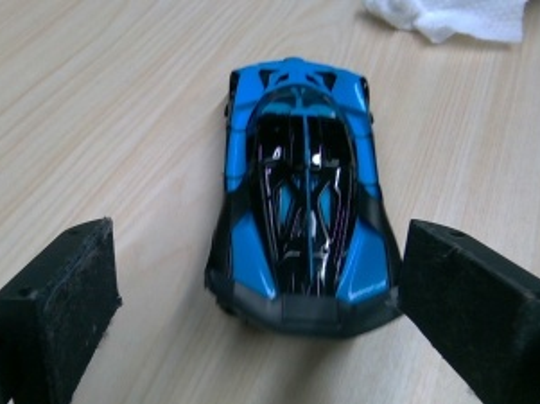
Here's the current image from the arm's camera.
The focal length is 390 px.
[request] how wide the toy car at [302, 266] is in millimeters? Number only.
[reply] 59
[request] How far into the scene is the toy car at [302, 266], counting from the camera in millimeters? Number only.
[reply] 128
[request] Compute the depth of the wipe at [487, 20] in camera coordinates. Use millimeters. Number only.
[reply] 231
